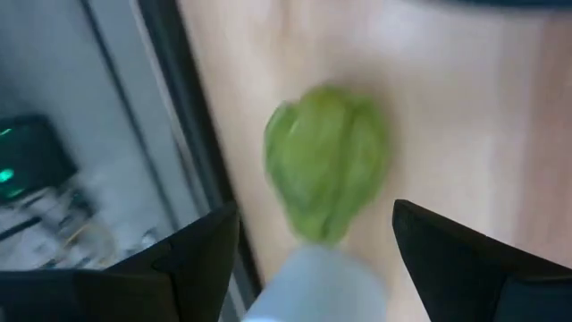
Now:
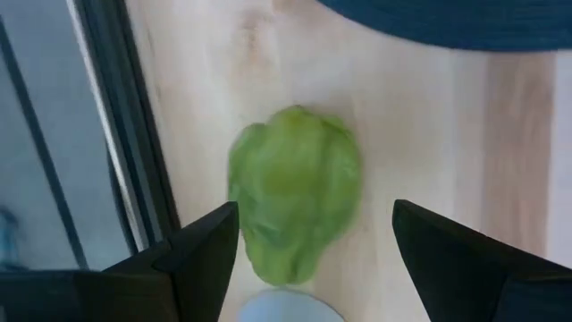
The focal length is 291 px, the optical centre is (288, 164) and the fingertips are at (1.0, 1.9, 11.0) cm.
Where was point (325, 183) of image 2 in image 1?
[347, 160]
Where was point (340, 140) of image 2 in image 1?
[363, 121]
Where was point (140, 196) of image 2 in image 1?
[199, 160]
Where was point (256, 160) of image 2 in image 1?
[287, 139]
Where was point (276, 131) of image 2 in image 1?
[304, 111]
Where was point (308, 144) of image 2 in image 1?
[331, 126]
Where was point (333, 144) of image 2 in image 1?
[356, 125]
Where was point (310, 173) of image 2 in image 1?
[333, 152]
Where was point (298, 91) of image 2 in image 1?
[333, 66]
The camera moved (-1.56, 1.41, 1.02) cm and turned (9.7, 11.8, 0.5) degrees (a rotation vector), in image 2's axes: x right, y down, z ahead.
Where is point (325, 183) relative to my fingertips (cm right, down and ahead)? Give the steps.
Match in image 1: (347, 160)
Lens distortion: small
Corrected for the turn = (347, 160) rotated by (-9.7, -11.8, -0.5) degrees = (287, 209)
Shift in x = 287 - 325 = -38 px
Pixels from centre = 287 - 288 = -1 px
Depth = (focal length · move right - pixels from centre · move ahead) / shift = (291 · (-1.56) - (-1) · 1.02) / (-38) = (-453.96 - (-1.02)) / (-38) = -452.94 / (-38) = 11.9 cm
Right of the camera = (x - centre x) · depth / focal length = (325 - 288) · 11.9 / 291 = 1.5 cm
Down from the camera = (y - centre y) · depth / focal length = (183 - 164) · 11.9 / 291 = 0.8 cm
From the fingertips = (right, down, depth) - fingertips = (1.5, 0.8, 11.9) - (1.0, 1.9, 11.0) = (0.5, -1.1, 0.9) cm
Is that point where the fingertips would close? maybe
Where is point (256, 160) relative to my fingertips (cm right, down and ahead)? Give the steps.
Match in image 1: (287, 139)
Lens distortion: small
Corrected for the turn = (287, 139) rotated by (-9.7, -11.8, -0.5) degrees = (226, 189)
Shift in x = 226 - 256 = -30 px
Pixels from centre = 226 - 288 = -62 px
Depth = (focal length · move right - pixels from centre · move ahead) / shift = (291 · (-1.56) - (-62) · 1.02) / (-30) = (-453.96 - (-63.24)) / (-30) = -390.72 / (-30) = 13.0 cm
Right of the camera = (x - centre x) · depth / focal length = (256 - 288) · 13.0 / 291 = -1.4 cm
Down from the camera = (y - centre y) · depth / focal length = (160 - 164) · 13.0 / 291 = -0.2 cm
From the fingertips = (right, down, depth) - fingertips = (-1.4, -0.2, 13.0) - (1.0, 1.9, 11.0) = (-2.4, -2.1, 2.0) cm
Is that point where the fingertips would close? no
